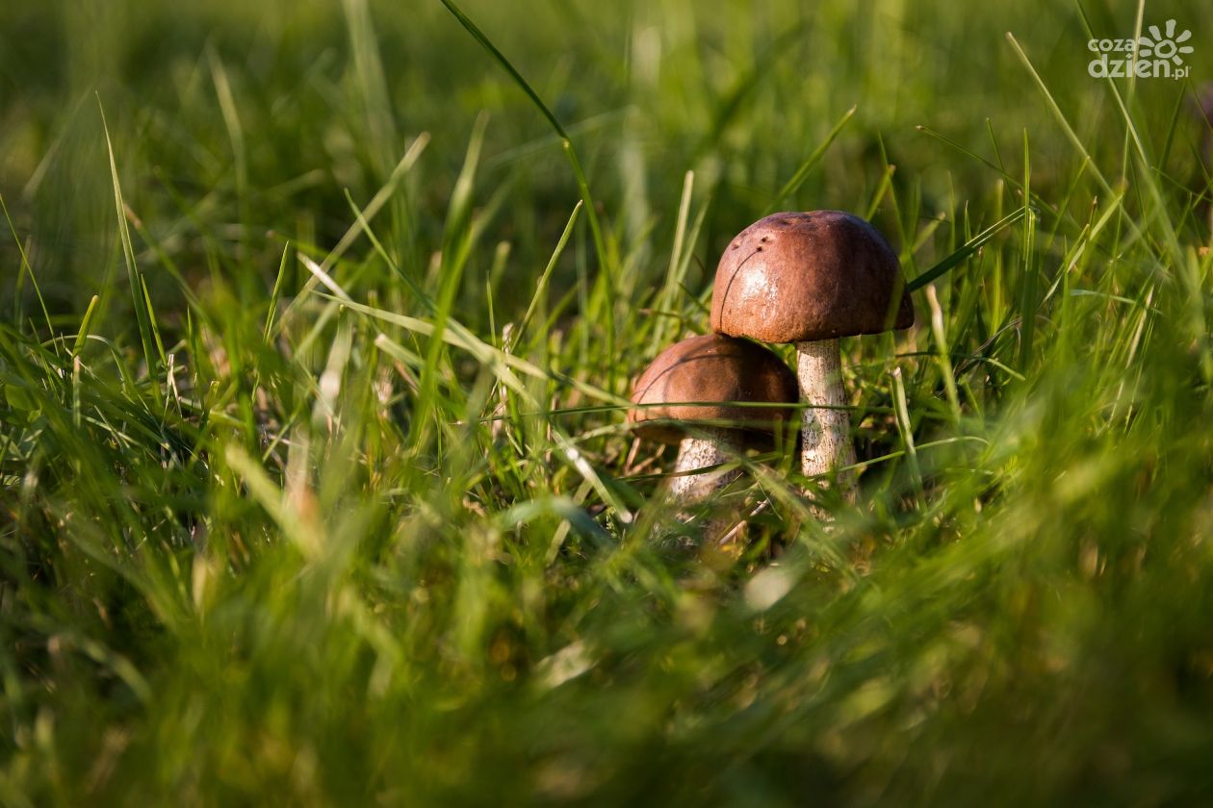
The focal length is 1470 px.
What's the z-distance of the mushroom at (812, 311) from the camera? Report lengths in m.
Approx. 0.427 m
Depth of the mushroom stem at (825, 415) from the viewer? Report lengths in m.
Approx. 0.460 m
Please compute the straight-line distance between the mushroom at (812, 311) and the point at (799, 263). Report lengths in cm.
Approx. 1.4 cm
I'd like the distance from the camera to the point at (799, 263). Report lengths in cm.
Approx. 42.8 cm
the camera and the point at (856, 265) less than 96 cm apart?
Yep
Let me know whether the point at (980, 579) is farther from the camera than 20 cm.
Yep
